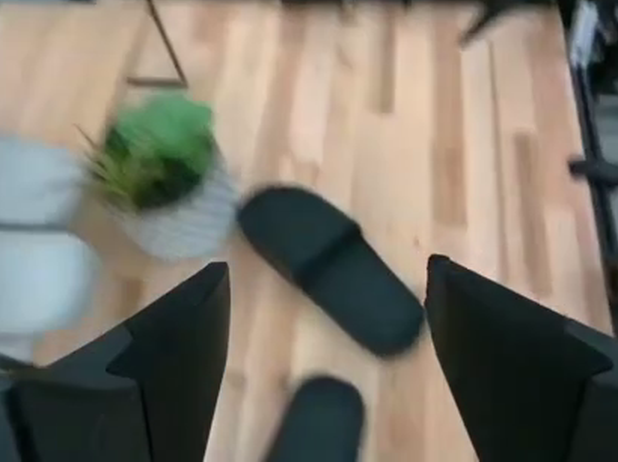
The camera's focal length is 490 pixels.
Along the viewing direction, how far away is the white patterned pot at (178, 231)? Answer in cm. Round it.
Estimated at 49 cm.
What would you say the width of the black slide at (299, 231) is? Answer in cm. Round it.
About 9 cm across.
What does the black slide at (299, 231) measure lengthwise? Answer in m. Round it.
Approximately 0.23 m.
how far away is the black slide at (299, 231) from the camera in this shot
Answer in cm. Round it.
I'd estimate 51 cm.
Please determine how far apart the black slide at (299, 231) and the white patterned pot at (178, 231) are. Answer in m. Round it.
It's about 0.12 m.
